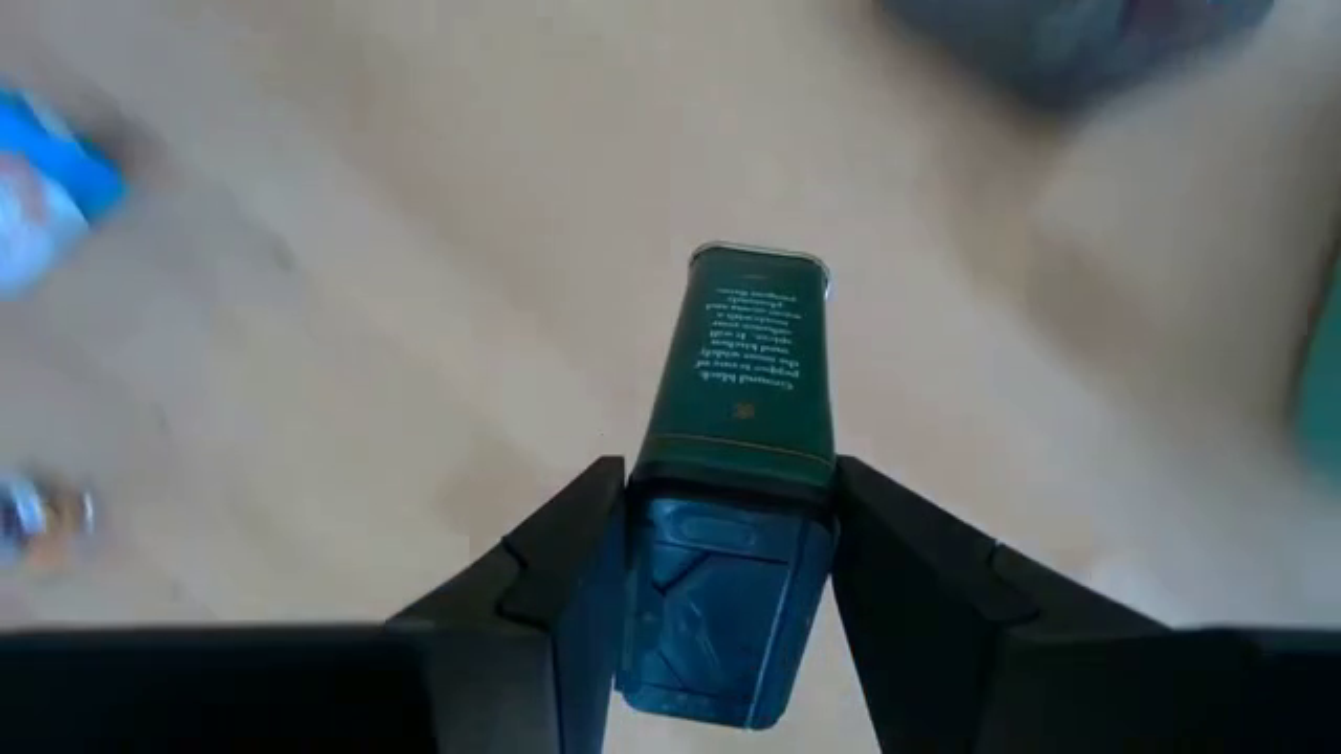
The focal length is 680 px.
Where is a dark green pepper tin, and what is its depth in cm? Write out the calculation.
Location: (734, 533)
Edge pixels: (632, 479), (828, 490)
Size in the image = sqrt((828 - 632)^2 + (490 - 479)^2) = 196 px
True size: about 2.7 cm
Depth = focal length * true size / size in the image = 680 * 2.7 / 196 = 9.4 cm
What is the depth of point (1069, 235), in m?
0.310
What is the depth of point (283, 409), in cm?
29.9
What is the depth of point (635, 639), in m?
0.102
